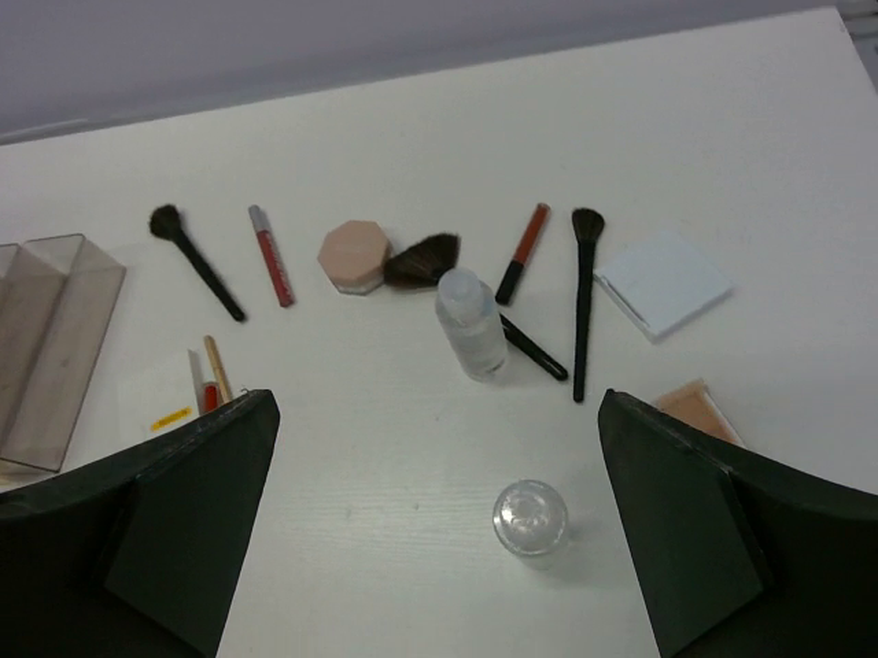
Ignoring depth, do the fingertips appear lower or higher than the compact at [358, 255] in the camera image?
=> The fingertips are lower in the camera image.
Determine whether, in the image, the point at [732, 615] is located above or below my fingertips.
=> The point at [732, 615] appears below the fingertips in the image.
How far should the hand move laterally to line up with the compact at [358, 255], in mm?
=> Around 68 millimetres left.
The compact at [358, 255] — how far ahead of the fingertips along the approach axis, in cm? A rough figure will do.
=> About 28 centimetres, forward only.
